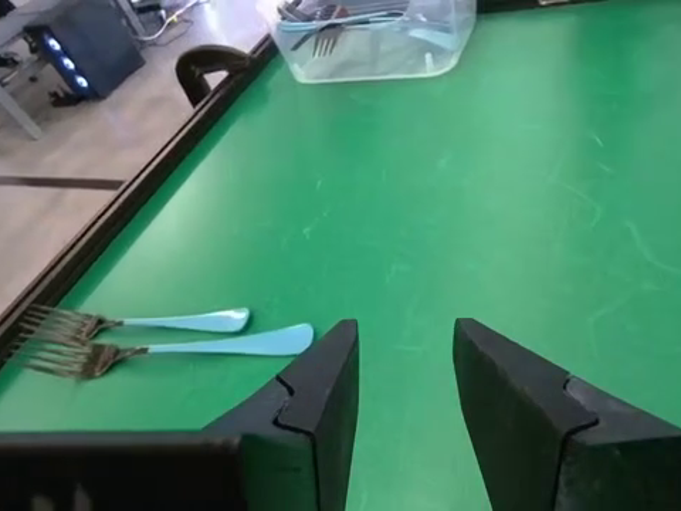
What's the left-right separation from the fingertips to the fork at (51, 324)?
1: right by 245 millimetres
2: left by 245 millimetres
=> 2
I need to line up with the handle at (288, 341). How far sideways?
1: left by 55 millimetres
2: right by 55 millimetres
=> 1
The handle at (288, 341): how far in front of the fingers, along the direction the hand points?
1: 102 millimetres
2: 145 millimetres
=> 2
How far forward until the jaws are level with the fork at (51, 324)?
1: 207 millimetres
2: 103 millimetres
=> 1
